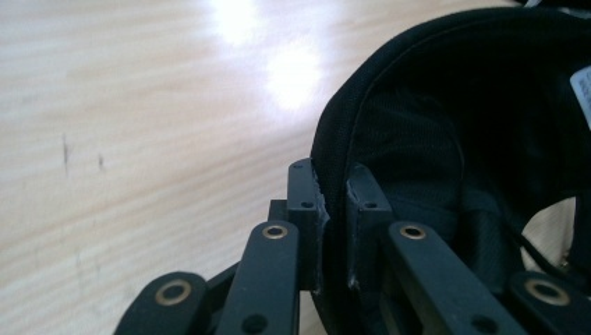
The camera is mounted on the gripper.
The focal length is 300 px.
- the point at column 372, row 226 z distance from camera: 8 cm
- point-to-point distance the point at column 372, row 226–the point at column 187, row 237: 14 cm
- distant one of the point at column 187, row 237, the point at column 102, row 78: The point at column 102, row 78
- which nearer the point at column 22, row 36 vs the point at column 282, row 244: The point at column 282, row 244
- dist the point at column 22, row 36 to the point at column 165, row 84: 16 cm
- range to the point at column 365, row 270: 8 cm
